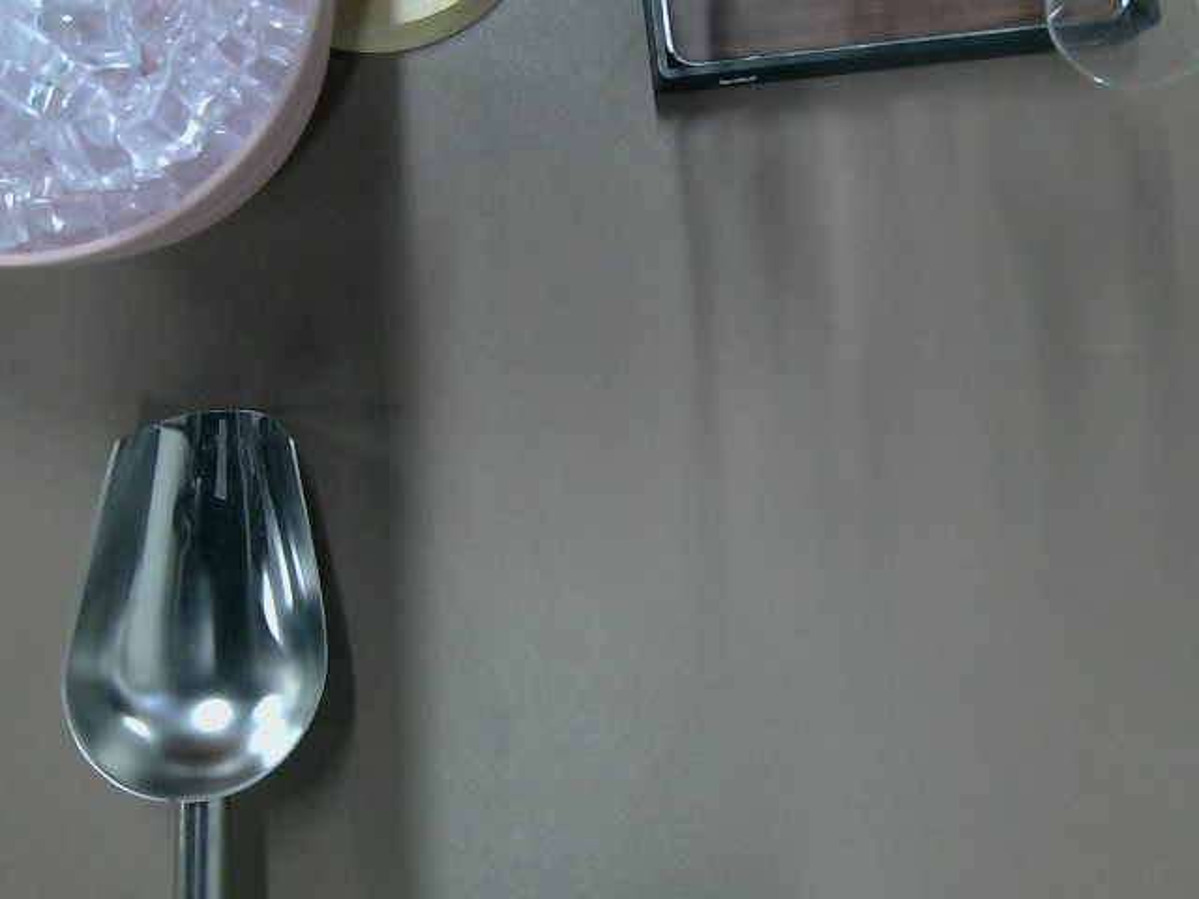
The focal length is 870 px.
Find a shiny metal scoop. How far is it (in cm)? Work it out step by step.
Position in the image: (197, 654)
Edge pixels: (168, 798), (249, 413)
Size in the image = √((249 − 168)² + (798 − 413)²) = 393 px
Actual size ≈ 14.8 cm
Distance from the camera = focal length × actual size / size in the image = 870 × 14.8 / 393 = 32.8 cm
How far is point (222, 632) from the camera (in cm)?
33.0
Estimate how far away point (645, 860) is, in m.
0.37
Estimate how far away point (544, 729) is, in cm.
36.7
